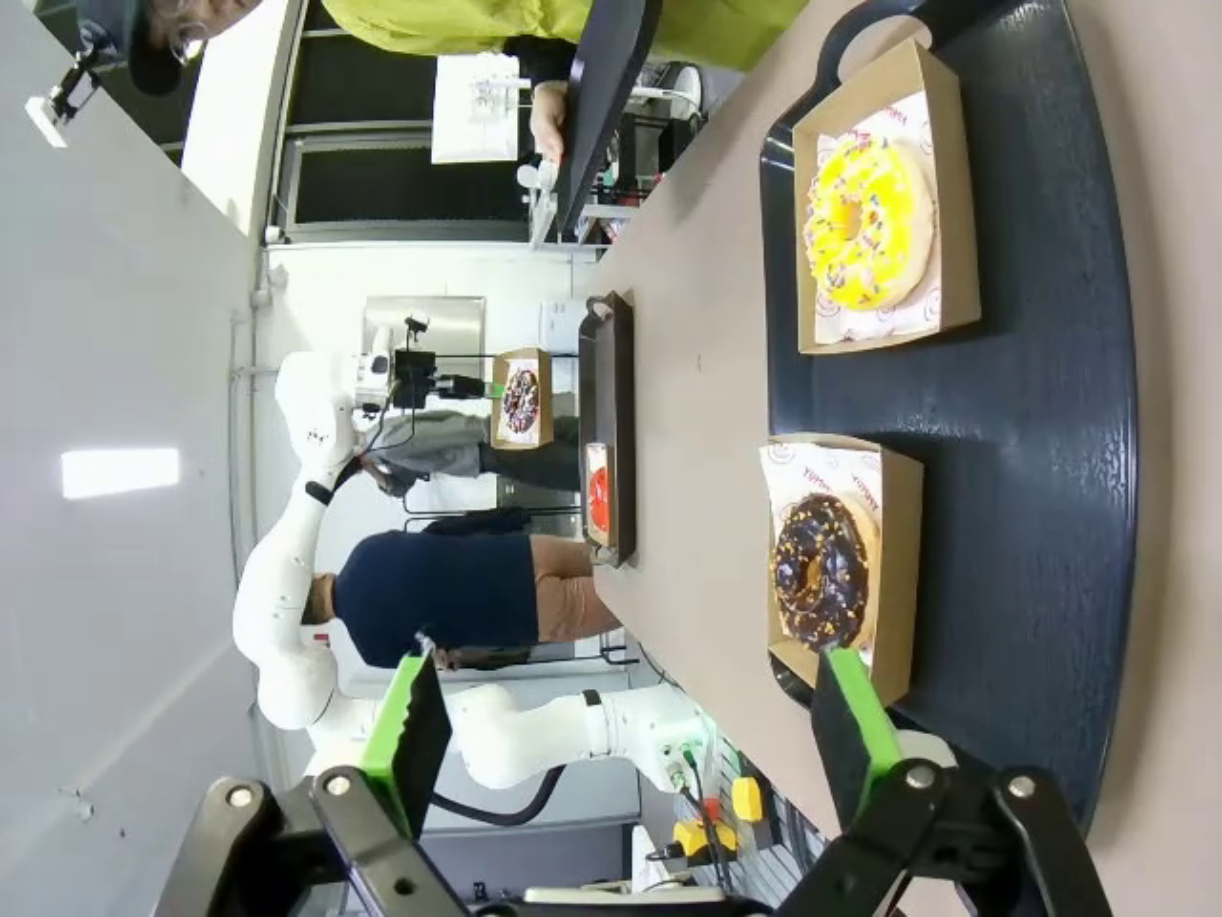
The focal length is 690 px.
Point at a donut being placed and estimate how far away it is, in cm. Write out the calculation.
Pixel: (520, 405)
Edges: (521, 369), (521, 432)
Apparent size = 432 - 369 = 63 px
Physical size ≈ 9.5 cm
Depth = focal length · physical size / apparent size = 690 · 9.5 / 63 = 104.0 cm
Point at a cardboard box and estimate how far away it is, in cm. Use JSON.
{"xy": [905, 71], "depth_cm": 28.2}
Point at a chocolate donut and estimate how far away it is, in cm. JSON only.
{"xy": [821, 558], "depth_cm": 37.9}
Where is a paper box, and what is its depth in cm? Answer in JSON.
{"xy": [527, 358], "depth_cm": 102.6}
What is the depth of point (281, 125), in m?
3.88
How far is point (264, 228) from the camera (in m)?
3.89
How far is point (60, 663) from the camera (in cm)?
177.9
